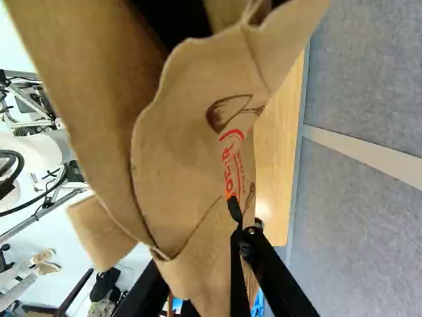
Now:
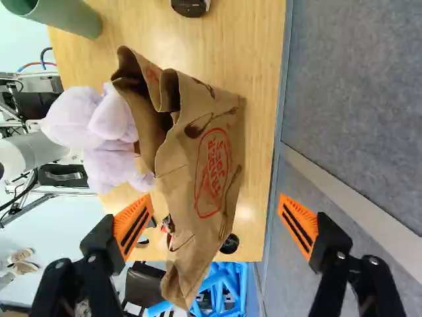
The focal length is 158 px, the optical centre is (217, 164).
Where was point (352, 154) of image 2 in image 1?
[388, 117]
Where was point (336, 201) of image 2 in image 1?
[373, 165]
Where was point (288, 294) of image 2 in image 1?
[318, 271]
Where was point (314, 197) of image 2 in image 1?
[346, 168]
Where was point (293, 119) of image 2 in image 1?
[318, 99]
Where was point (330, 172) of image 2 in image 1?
[364, 139]
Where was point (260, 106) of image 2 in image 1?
[284, 89]
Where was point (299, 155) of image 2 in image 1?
[327, 132]
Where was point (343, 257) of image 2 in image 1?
on the gripper
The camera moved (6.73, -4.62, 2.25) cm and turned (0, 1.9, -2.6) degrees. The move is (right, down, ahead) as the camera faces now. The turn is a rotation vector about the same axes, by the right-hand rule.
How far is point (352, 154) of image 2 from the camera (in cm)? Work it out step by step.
Match in image 1: (388, 117)
Lens distortion: too large to triangulate
Estimated depth ≈ 21.9 cm
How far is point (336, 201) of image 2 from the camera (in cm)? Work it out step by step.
Match in image 1: (373, 165)
Lens distortion: small
Without the rotation = (373, 165) rotated by (0, -1.9, 2.6) degrees = (363, 172)
Shift in y = 172 − 201 = -29 px
Pixels from centre = 172 − 164 = 8 px
Depth = (focal length × move down − pixels from centre × move ahead) ÷ shift = (158 × (-4.62) − 8 × 2.25) ÷ (-29) = (-729.96 − 18) ÷ (-29) = -747.96 ÷ (-29) = 25.8 cm
